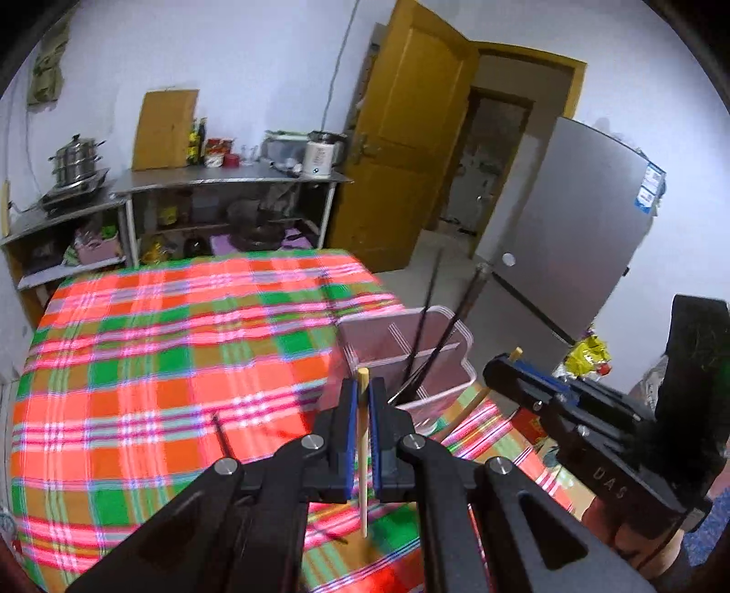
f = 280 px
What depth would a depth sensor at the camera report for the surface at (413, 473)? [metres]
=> about 0.07 m
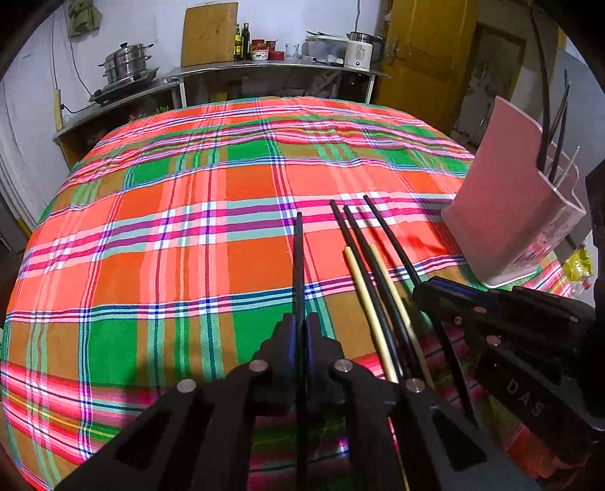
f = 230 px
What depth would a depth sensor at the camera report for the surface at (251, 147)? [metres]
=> about 0.23 m
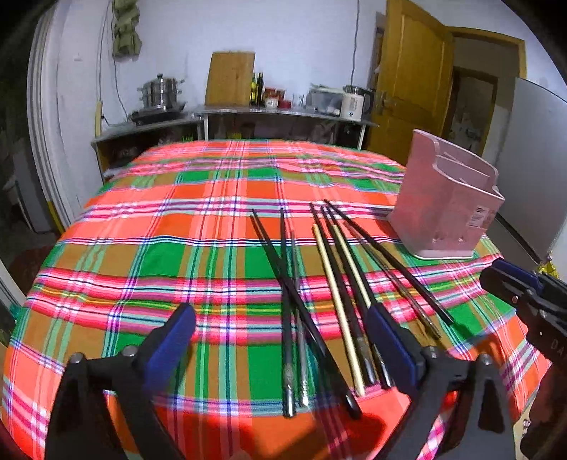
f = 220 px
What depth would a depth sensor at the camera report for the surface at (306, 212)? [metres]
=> about 0.29 m
